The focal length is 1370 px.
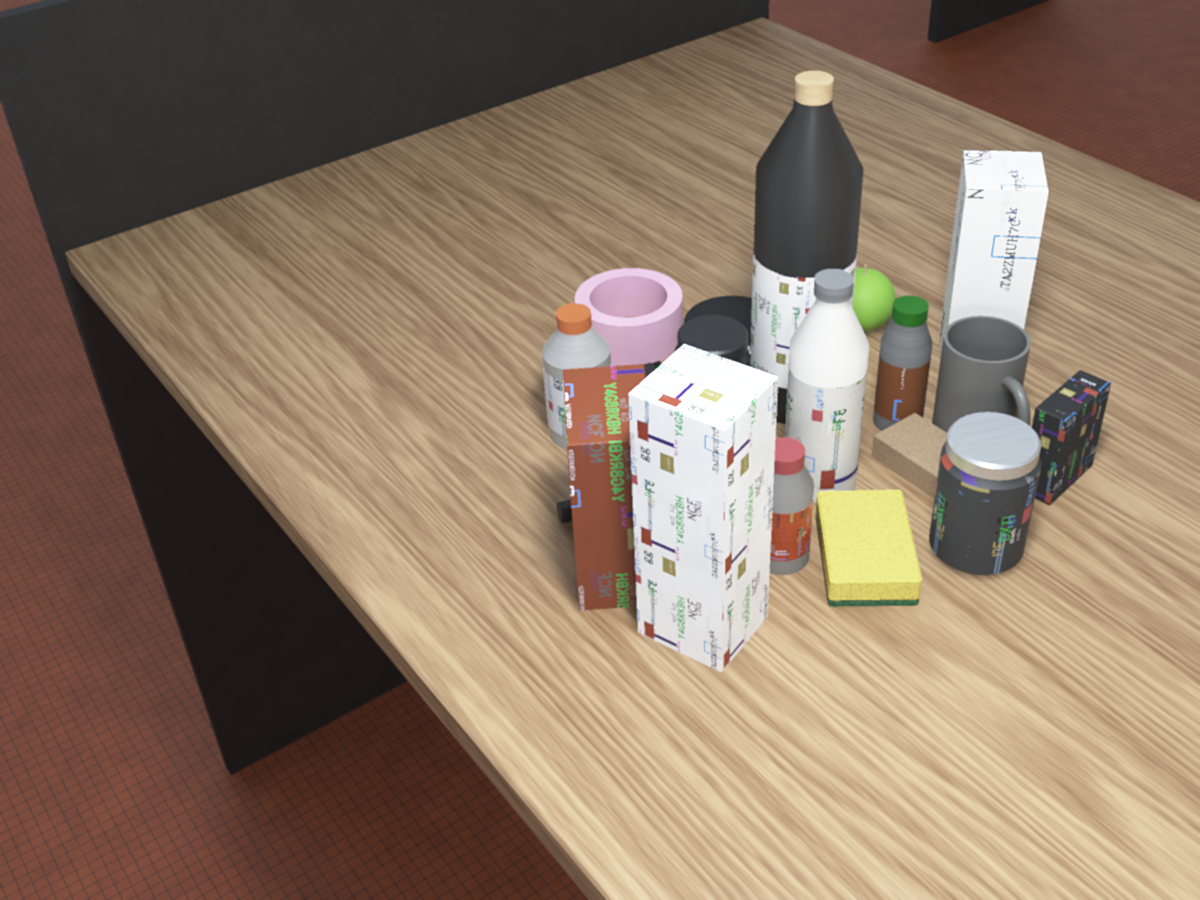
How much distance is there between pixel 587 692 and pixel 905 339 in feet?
1.358

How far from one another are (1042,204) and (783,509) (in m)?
0.360

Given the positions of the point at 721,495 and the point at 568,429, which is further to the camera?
the point at 568,429

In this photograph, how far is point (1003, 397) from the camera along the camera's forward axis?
1.143 metres

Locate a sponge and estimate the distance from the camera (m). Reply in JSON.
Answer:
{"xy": [867, 549], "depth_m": 1.066}

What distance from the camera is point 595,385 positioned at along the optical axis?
3.343 ft

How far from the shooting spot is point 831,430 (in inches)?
43.55

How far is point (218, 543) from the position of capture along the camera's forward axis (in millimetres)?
1883

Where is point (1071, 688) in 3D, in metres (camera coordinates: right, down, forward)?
(0.339, 0.171, 0.985)

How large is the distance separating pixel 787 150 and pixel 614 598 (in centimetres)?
38.2

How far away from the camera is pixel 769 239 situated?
1137 millimetres

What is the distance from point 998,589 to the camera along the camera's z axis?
1066 millimetres

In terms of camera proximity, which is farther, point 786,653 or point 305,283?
point 305,283

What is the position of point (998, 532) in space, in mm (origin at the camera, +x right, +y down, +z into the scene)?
(303, 63, 1043)

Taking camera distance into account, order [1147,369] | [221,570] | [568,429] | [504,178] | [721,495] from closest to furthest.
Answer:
[721,495]
[568,429]
[1147,369]
[504,178]
[221,570]

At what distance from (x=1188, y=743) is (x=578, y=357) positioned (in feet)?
1.822

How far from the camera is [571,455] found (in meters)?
0.971

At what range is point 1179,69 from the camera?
13.025ft
